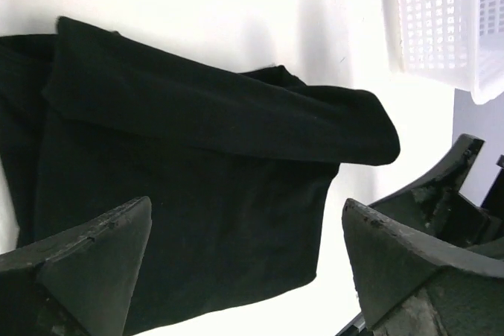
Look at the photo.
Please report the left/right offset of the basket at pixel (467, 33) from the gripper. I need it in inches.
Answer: 10.1 in right
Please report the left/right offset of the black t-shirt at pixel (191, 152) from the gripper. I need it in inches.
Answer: 1.7 in left
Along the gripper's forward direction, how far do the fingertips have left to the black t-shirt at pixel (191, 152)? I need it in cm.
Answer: approximately 9.3 cm
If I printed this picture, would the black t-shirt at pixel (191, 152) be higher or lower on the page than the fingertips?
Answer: higher
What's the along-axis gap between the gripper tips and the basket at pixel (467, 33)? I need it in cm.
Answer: approximately 26.8 cm
